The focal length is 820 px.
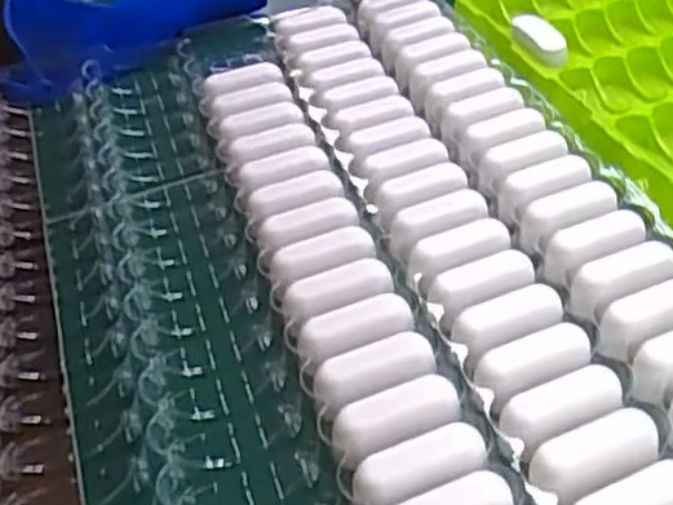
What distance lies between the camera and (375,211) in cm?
51.5

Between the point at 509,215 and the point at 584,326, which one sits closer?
the point at 584,326

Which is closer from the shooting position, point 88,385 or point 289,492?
point 289,492

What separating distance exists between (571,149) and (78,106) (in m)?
0.392

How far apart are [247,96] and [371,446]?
0.320 meters

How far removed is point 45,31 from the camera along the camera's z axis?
2.820 feet

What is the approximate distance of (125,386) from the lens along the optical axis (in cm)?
46.5

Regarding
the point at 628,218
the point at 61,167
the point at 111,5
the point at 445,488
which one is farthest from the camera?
the point at 111,5

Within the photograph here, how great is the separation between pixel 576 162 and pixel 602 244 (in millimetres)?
77

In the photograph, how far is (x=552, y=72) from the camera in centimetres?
61.6

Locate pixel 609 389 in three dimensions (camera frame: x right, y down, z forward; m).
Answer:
(0.131, 0.066, 0.383)

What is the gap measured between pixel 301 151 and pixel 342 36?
157 mm

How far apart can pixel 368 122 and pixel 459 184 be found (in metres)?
0.097

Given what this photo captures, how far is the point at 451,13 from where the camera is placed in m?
0.681

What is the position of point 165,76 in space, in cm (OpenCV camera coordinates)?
(-14.2, -14.8, 71.2)

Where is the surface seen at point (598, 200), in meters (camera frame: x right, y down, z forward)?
(0.158, -0.031, 0.480)

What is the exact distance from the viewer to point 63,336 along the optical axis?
49.6 cm

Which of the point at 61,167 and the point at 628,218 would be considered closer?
the point at 628,218

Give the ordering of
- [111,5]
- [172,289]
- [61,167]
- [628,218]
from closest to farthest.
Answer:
1. [628,218]
2. [172,289]
3. [61,167]
4. [111,5]

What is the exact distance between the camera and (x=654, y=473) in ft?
1.133

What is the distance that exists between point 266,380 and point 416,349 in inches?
3.34

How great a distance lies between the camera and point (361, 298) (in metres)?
0.452

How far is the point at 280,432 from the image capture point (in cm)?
42.8
